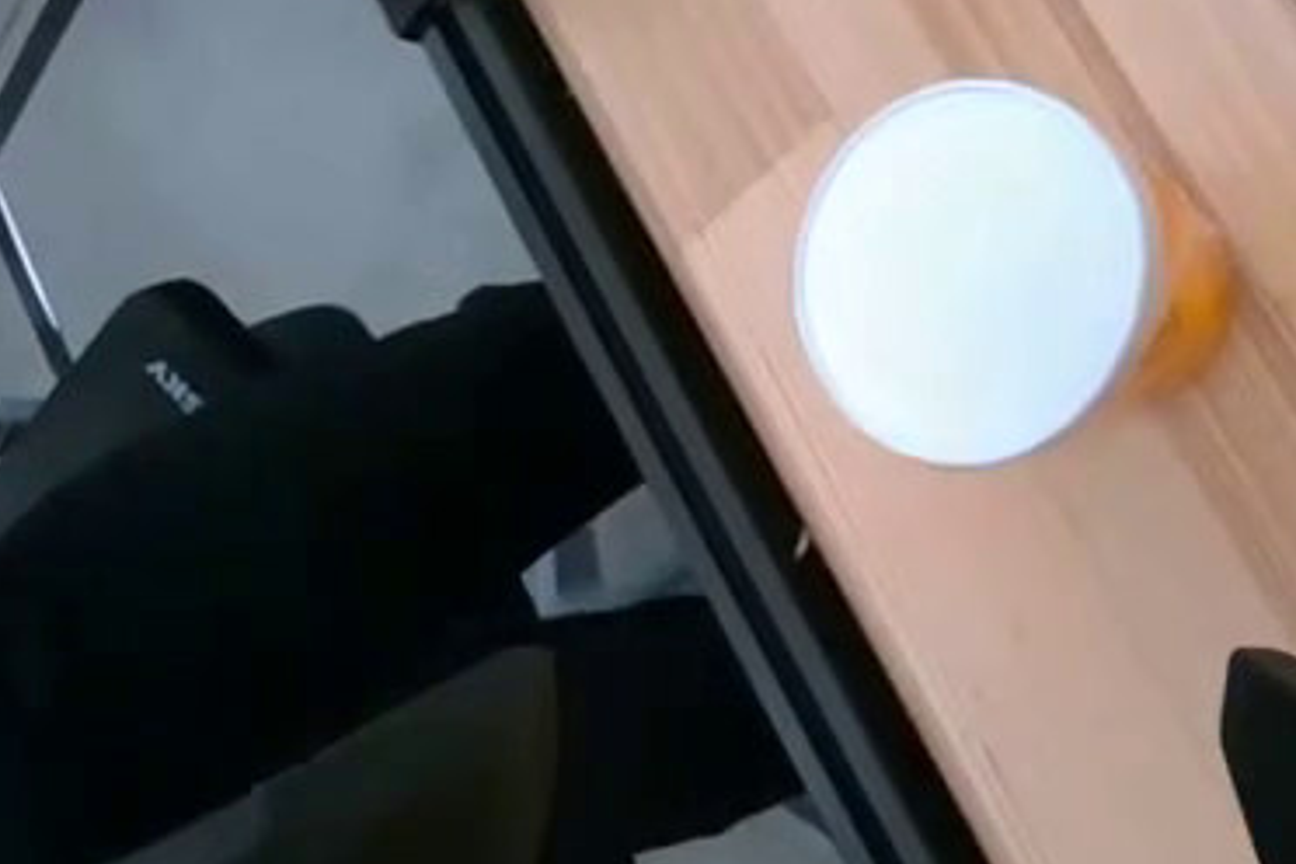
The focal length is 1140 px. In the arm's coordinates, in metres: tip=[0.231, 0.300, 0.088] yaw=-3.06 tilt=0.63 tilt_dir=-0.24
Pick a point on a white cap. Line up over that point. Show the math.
White cap: pixel (973, 259)
Spot straight below the gripper: (1205, 532)
Gap right in the image ≈ -0.011 m
Gap up in the image ≈ 0.042 m
Image right, in the arm's axes = (cos(yaw), sin(yaw)) = (cos(-3.06), sin(-3.06)) = (-0.997, -0.082)
Image up, in the arm's axes = (-sin(yaw), cos(yaw)) = (0.082, -0.997)
Move = gap right × image right + gap up × image up = -0.011 × (-0.997, -0.082) + 0.042 × (0.082, -0.997) = (0.014, -0.041) m
New position = tip + move = (0.231, 0.300) + (0.014, -0.041) = (0.245, 0.259) m
Length of the move = √(0.014² + (-0.041)²) = 0.043 m
Lined up before moving (within 0.02 m)? 0.043 ≥ 0.02, so no
